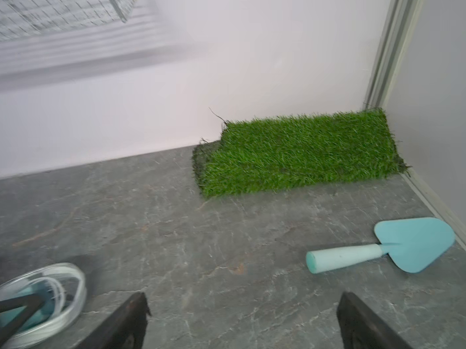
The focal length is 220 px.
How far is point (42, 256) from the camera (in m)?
0.37
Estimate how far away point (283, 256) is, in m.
0.32
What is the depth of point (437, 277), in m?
0.28
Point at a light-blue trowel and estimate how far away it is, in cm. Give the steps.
Pixel: (414, 239)
Opposite edges: (306, 254), (453, 242)
Size in pixels = √((453 - 306)² + (254 - 242)²) = 147 px
True size ≈ 19.4 cm
Depth = focal length · true size / size in pixels = 220 · 19.4 / 147 = 29.0 cm
